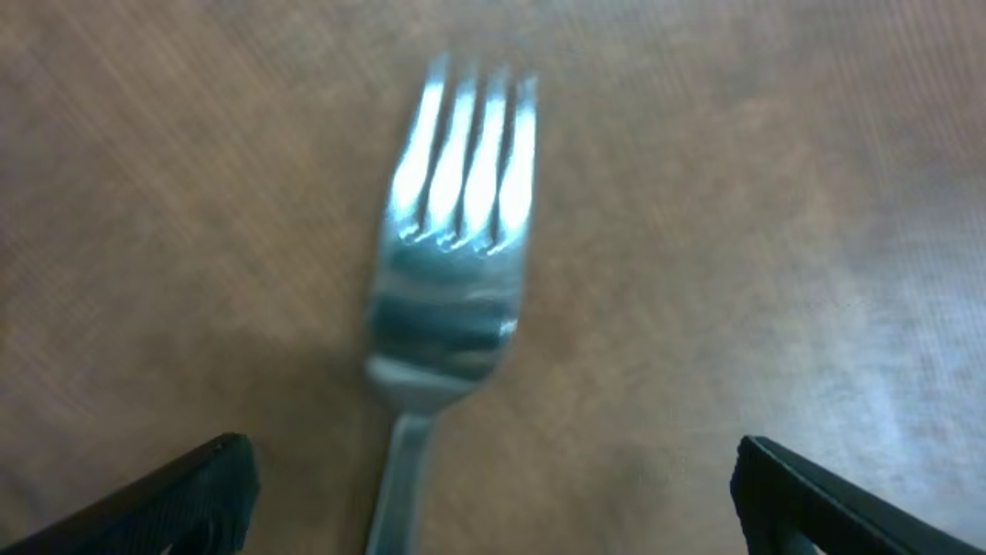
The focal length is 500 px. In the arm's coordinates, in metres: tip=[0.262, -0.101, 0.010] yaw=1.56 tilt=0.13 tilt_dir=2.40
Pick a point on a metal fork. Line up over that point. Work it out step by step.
Metal fork: pixel (456, 216)
Where the gripper would land: (479, 395)
Offset right in the image: about -0.005 m
Offset up in the image: about 0.043 m
Image right, in the arm's axes = (cos(yaw), sin(yaw)) = (cos(1.56), sin(1.56)) = (0.011, 1.000)
Image up, in the arm's axes = (-sin(yaw), cos(yaw)) = (-1.000, 0.011)
Move = offset right * image right + offset up * image up = -0.005 * (0.011, 1.000) + 0.043 * (-1.000, 0.011) = (-0.043, -0.005) m
New position = tip + move = (0.262, -0.101) + (-0.043, -0.005) = (0.219, -0.106) m
Distance to move = sqrt((-0.043)^2 + (-0.005)^2) = 0.043 m
Lined up before moving (within 0.02 m)? 0.043 >= 0.02, so no
